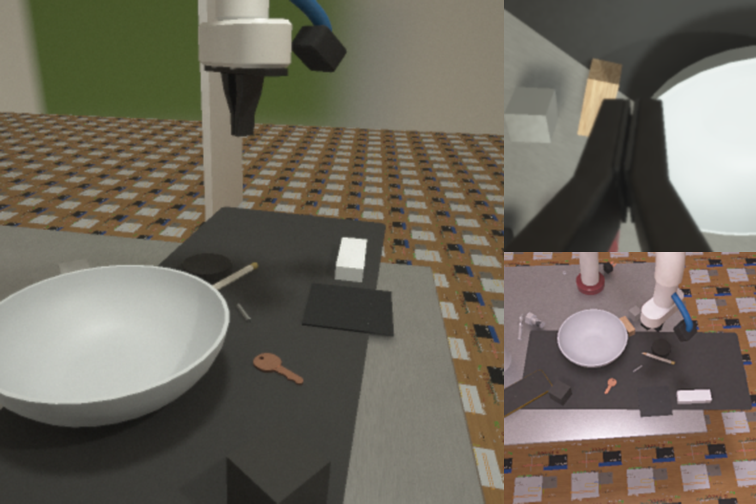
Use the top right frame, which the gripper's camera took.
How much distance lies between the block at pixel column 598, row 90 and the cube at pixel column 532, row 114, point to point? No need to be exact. Roughly 51 millimetres in a straight line.
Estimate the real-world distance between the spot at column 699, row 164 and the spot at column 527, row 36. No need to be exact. Just about 171 millimetres.
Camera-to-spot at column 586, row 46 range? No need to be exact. It's about 274 millimetres away.
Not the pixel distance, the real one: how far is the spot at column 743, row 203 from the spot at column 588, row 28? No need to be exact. About 198 millimetres, straight-line.
